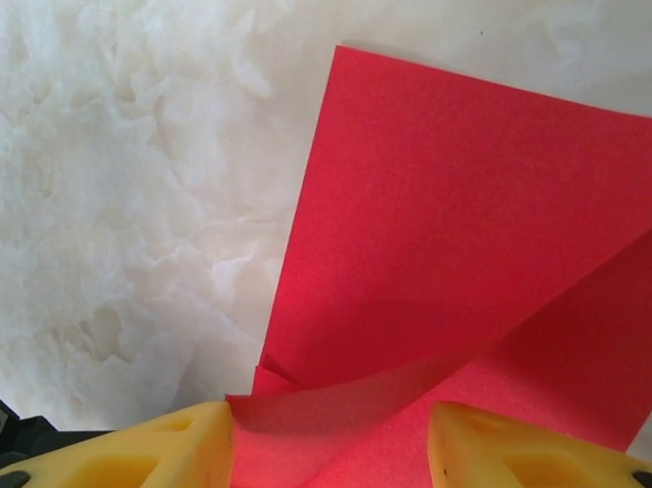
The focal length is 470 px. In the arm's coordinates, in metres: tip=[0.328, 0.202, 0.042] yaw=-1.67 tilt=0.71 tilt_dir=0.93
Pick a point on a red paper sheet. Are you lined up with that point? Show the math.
Red paper sheet: at (475, 213)
Spot straight below the gripper: (397, 380)
Gap right in the image ≈ 0.018 m
Gap up in the image ≈ 0.041 m
Image right, in the arm's axes = (cos(yaw), sin(yaw)) = (cos(-1.67), sin(-1.67)) = (-0.099, -0.995)
Image up, in the arm's axes = (-sin(yaw), cos(yaw)) = (0.995, -0.099)
Move = gap right × image right + gap up × image up = 0.018 × (-0.099, -0.995) + 0.041 × (0.995, -0.099) = (0.039, -0.022) m
New position = tip + move = (0.328, 0.202) + (0.039, -0.022) = (0.367, 0.180) m
Length of the move = √(0.039² + (-0.022)²) = 0.045 m
Lined up (within 0.02 m)? 0.045 ≥ 0.02, so no
